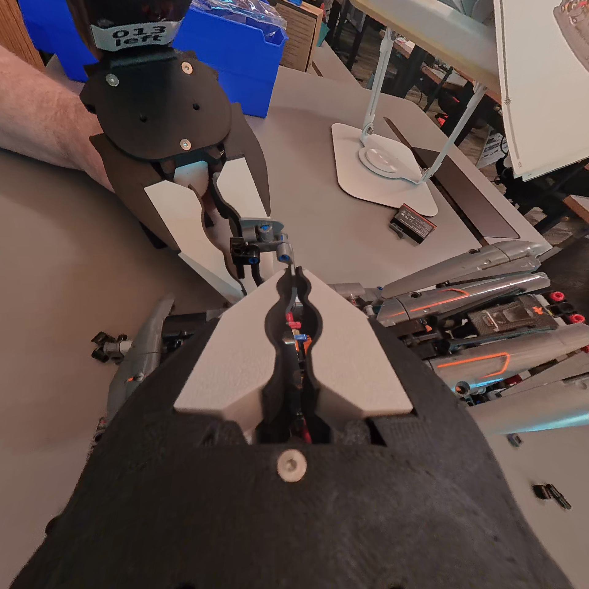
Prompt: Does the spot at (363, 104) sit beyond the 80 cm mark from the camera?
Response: No

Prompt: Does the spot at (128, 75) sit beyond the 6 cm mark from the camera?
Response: Yes

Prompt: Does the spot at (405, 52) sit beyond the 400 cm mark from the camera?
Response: No

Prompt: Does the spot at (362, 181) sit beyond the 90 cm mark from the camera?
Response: No

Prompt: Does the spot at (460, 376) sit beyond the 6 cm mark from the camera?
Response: Yes

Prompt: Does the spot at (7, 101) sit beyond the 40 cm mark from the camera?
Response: No

